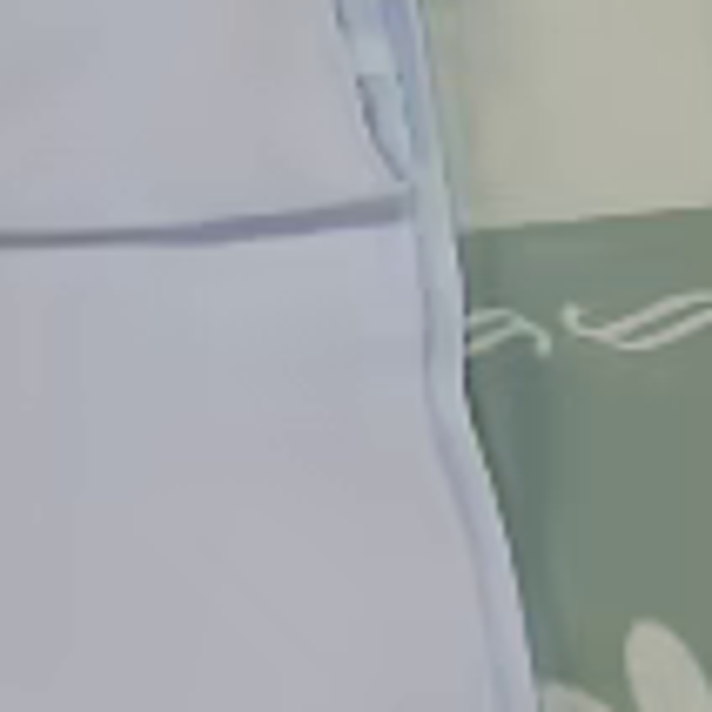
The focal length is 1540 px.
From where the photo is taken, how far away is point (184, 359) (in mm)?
322

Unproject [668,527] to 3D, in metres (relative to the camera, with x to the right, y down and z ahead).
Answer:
(0.059, 0.033, 0.302)

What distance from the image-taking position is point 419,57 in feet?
0.951

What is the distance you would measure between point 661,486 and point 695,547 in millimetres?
14

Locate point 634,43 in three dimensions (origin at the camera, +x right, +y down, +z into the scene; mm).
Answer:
(47, -53, 278)

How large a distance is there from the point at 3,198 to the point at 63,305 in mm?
26

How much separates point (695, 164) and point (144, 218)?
107 mm

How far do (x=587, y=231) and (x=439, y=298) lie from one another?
3.1 cm

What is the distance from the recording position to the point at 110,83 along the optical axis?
0.309 meters

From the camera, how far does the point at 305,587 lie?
1.081 feet

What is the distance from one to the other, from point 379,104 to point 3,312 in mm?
97

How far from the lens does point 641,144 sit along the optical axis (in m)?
0.283

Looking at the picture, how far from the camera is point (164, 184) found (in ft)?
1.024

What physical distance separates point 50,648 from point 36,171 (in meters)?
0.114

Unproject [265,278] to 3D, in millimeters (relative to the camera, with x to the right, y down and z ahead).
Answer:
(-18, -16, 312)

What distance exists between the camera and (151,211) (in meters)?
0.315

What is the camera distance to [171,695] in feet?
1.144

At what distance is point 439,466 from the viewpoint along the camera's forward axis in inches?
12.29
